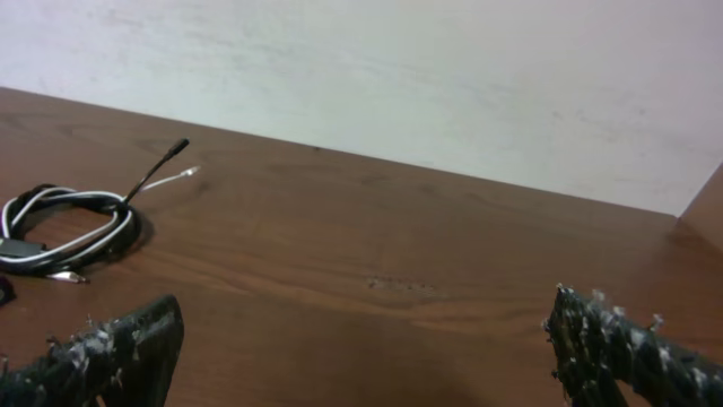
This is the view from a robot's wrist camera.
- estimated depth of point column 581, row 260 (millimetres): 461
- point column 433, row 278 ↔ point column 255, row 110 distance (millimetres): 400
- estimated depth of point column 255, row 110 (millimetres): 599
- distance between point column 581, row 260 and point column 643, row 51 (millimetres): 321
